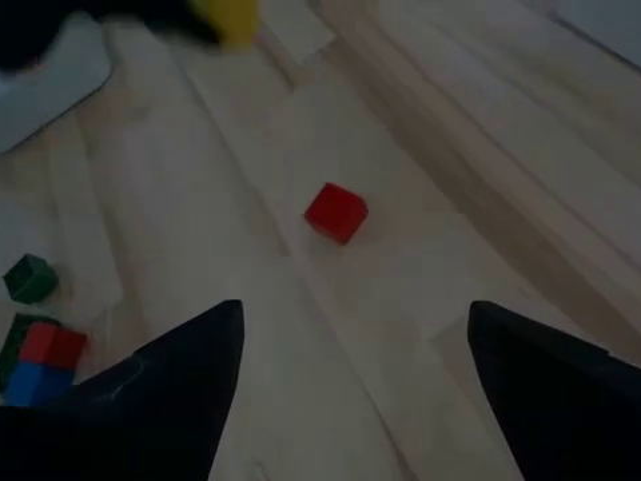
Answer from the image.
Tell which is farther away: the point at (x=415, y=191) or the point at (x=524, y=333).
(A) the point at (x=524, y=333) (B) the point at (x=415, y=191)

B

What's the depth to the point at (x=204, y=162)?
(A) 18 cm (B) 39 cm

B

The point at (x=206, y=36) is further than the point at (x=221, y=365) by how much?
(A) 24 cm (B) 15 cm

B

